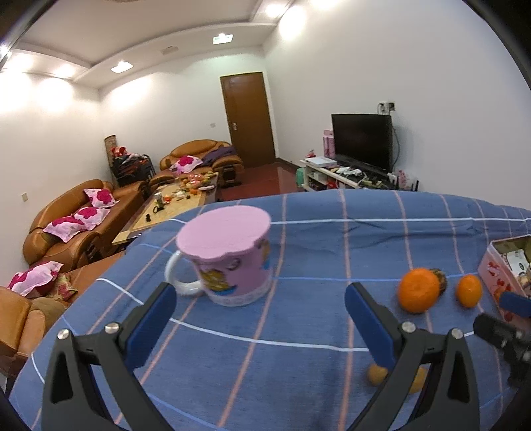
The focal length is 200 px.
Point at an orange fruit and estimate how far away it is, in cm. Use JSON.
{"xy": [419, 286], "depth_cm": 14.6}
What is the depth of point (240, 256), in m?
0.182
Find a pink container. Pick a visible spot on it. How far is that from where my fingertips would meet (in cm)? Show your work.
Where the fingertips would meet: at (259, 279), depth ≈ 13.1 cm
Pink container: at (225, 243), depth ≈ 18.4 cm
Ahead = object depth - fingertip depth = 18.4 - 13.1 = 5.3 cm
Right of the fingertips ≈ -3.1 cm
Down from the fingertips ≈ -2.0 cm
Straight-line distance = √(ahead² + right² + down²) = √(5.3² + (-3.1)² + (-2.0)²) = 6.5 cm
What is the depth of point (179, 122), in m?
3.465
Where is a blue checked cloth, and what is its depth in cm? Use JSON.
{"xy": [284, 361], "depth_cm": 14.6}
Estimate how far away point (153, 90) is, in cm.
301.8
